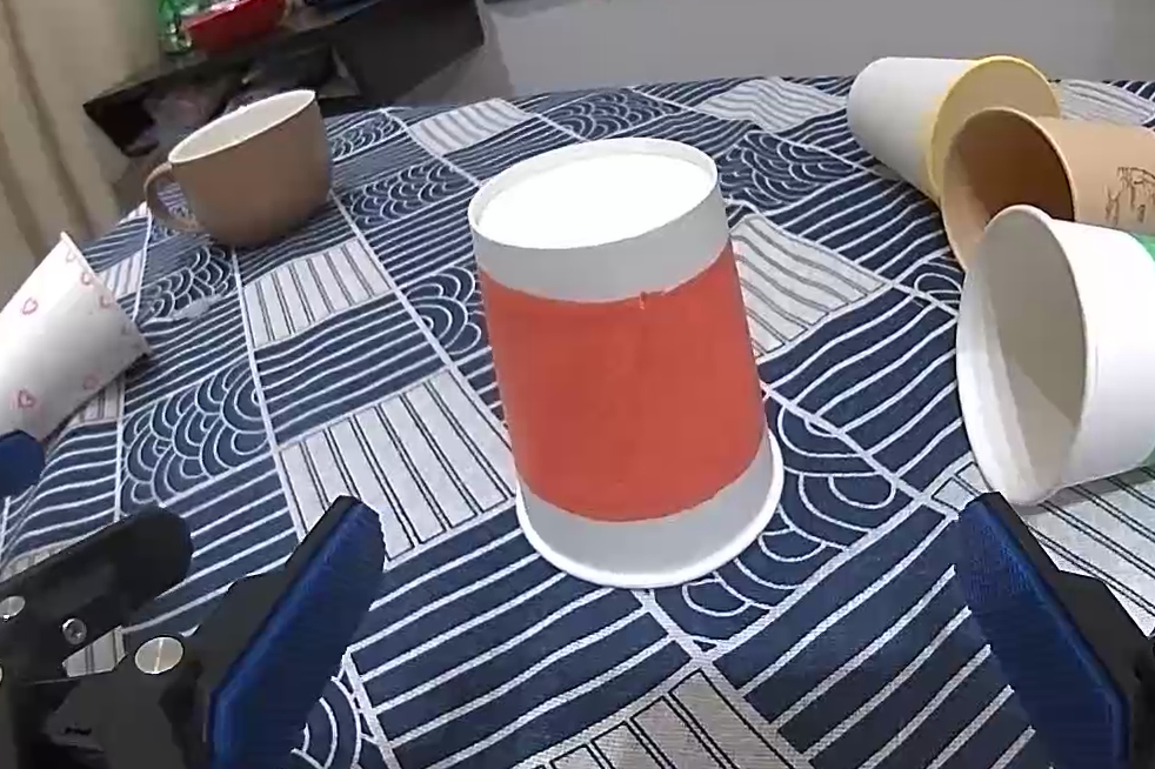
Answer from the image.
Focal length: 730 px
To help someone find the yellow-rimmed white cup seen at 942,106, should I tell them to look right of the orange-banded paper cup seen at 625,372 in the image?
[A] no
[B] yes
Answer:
[B] yes
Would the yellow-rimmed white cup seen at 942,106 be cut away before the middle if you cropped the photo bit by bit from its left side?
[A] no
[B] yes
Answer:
[A] no
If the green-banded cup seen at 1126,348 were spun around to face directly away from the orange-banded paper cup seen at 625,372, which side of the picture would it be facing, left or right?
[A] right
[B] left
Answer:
[A] right
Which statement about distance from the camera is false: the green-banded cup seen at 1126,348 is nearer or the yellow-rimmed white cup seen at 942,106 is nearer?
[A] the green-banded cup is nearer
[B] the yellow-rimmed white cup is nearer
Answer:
[B] the yellow-rimmed white cup is nearer
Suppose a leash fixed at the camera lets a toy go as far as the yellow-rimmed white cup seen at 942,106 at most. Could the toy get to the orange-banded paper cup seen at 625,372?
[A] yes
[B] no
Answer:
[A] yes
